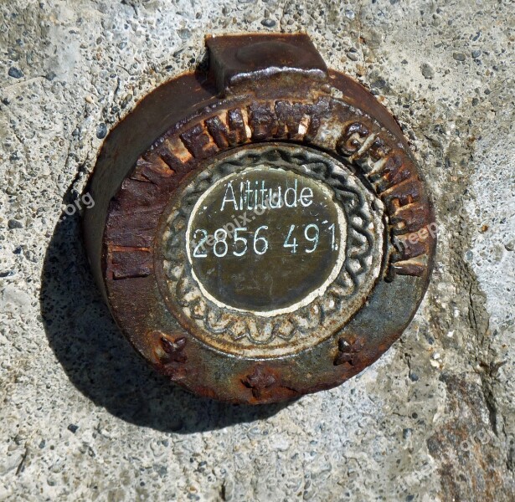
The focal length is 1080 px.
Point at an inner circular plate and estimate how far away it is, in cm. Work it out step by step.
Pixel: (270, 250)
Opposite edges: (162, 295), (382, 203)
Size in pixels = √((382 - 162)² + (295 - 203)²) = 238 px
Real size ≈ 6.2 cm
Depth = focal length · real size / size in pixels = 1080 · 6.2 / 238 = 28.1 cm
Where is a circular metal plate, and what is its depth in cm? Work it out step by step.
Pixel: (260, 226)
Opposite edges: (250, 402), (273, 38)
Size in pixels = √((273 - 250)² + (402 - 38)²) = 365 px
Real size ≈ 9.3 cm
Depth = focal length · real size / size in pixels = 1080 · 9.3 / 365 = 27.5 cm
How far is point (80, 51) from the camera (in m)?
0.278
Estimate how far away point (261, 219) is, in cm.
27.6
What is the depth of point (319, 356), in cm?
28.5
